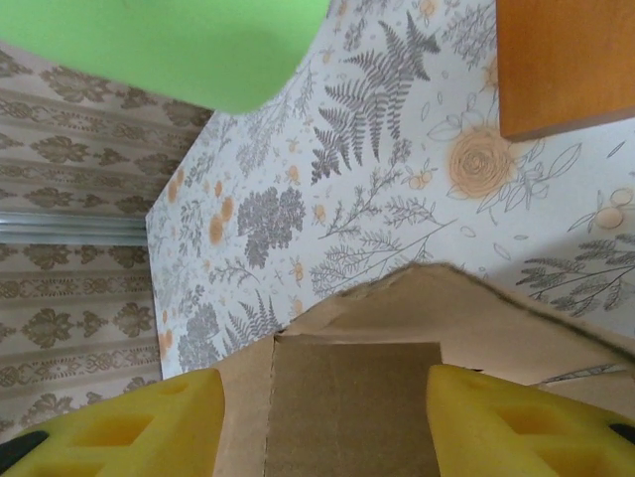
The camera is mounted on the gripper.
The planar move that aligns the end effector with the wooden board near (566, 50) is 0.122 metres to the right and 0.076 metres up.
Depth-wise, along the approach, the wooden board lies in front of the fingers by 0.141 metres.
